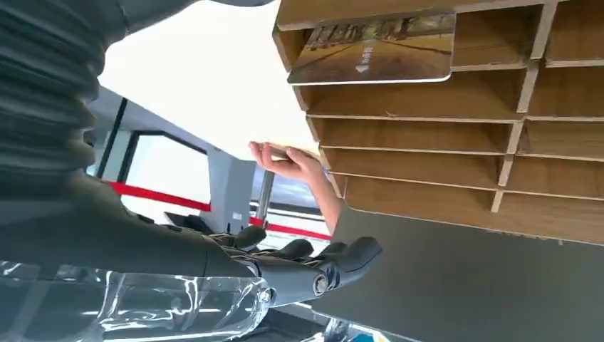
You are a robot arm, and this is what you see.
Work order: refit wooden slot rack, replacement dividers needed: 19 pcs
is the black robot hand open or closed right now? Open, fingers extended
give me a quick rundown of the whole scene A black robotic hand with its fingers extended is near a wooden rack divided into slots, with a picture card at one of the slots. A person's hand is touching the edge of the rack. Windows and a red stripe are visible in the background, and the view looks tilted.
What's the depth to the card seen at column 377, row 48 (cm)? 10.8 centimetres.
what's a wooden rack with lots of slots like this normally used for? Sorting and storing flat items
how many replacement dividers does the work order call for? 19 pcs
